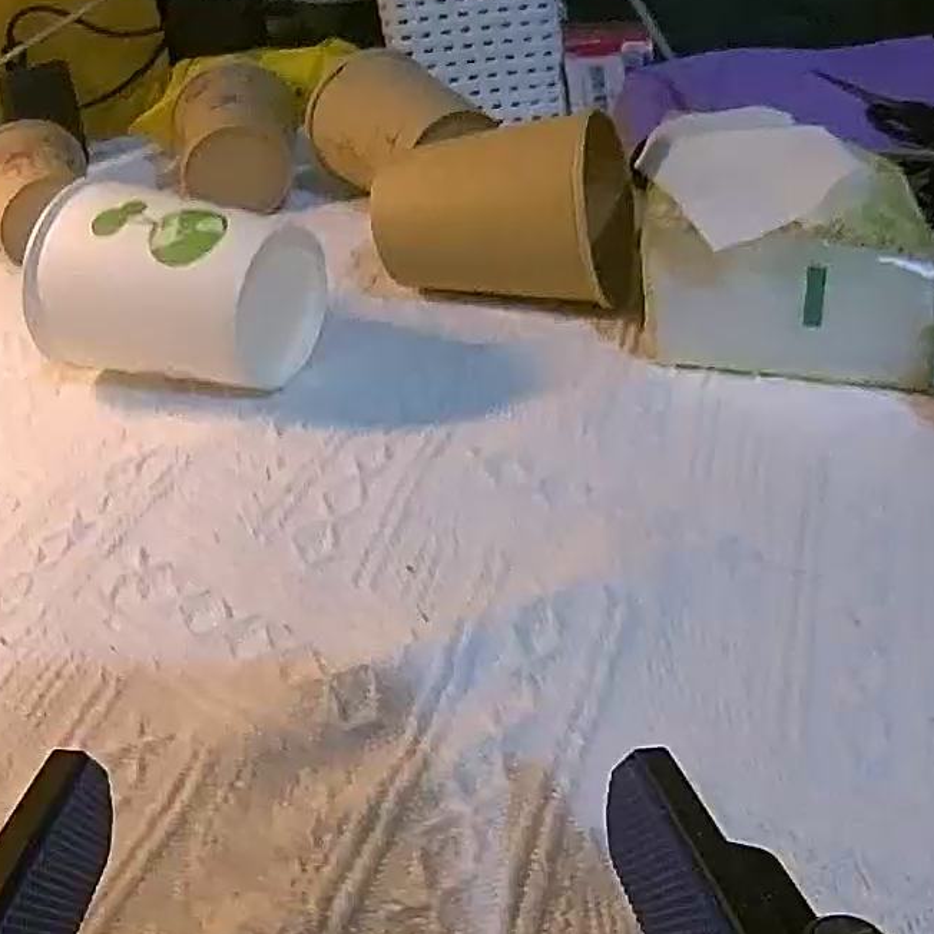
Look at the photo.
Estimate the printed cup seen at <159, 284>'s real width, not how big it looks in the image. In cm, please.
About 5.5 cm
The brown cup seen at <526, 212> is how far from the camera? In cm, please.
About 25.9 cm
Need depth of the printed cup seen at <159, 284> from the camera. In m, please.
About 0.251 m
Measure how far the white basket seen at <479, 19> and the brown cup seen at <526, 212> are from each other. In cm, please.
About 23.1 cm
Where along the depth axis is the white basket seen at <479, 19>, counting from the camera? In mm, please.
About 412 mm
